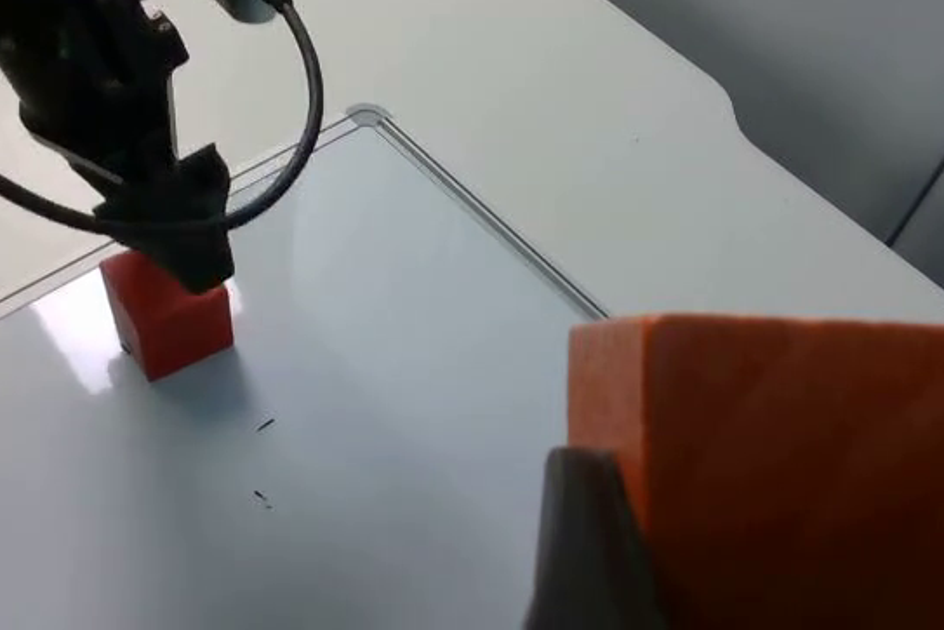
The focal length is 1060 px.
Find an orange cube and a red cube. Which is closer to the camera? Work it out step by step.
Orange cube: at (795, 439), depth: about 9.8 cm
Red cube: at (169, 315), depth: about 53.2 cm
Compare the depths: 9.8 < 53.2
Closer to the camera: orange cube
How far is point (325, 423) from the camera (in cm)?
55.7
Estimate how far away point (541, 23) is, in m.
0.795
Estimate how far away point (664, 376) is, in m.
0.099
